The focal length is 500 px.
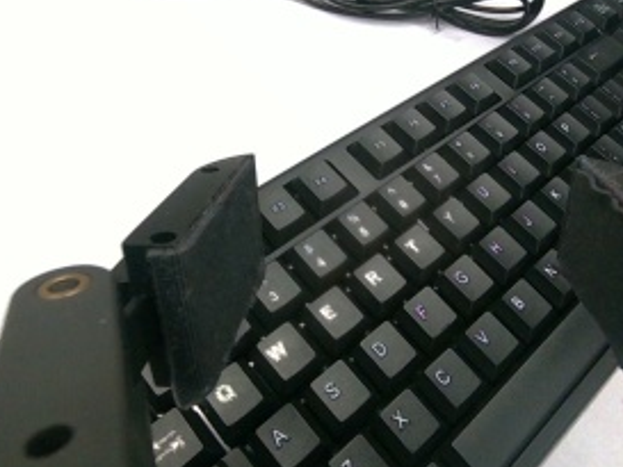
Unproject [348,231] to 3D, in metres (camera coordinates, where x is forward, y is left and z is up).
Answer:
(0.168, -0.013, 0.001)

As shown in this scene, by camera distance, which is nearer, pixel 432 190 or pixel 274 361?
pixel 274 361

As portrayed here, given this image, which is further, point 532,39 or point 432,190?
point 532,39

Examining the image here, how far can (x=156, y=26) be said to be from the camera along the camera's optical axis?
0.251 meters

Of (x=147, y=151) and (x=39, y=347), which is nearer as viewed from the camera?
(x=39, y=347)

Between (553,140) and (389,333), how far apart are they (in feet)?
0.365

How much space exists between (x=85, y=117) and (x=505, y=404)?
0.195 m

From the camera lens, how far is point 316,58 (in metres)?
0.246

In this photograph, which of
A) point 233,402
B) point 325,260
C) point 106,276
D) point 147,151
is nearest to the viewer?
point 106,276

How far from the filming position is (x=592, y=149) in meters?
0.193

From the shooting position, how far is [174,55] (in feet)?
0.790

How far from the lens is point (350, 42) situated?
0.254 m

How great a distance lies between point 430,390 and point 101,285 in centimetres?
10.0

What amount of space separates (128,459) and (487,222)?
0.495 feet

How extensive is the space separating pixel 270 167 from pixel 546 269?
11.5 cm

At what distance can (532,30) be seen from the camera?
9.21 inches

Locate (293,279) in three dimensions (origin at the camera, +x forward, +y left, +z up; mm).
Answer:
(161, 5, -15)

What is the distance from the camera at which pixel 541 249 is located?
0.171 m

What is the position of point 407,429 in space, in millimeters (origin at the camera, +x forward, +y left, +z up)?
(136, -27, -55)

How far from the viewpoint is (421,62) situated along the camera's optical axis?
0.248 meters

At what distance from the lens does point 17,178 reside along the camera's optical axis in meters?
0.200

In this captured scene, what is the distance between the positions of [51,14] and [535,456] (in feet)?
0.906

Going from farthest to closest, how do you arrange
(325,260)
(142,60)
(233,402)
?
(142,60) > (325,260) > (233,402)
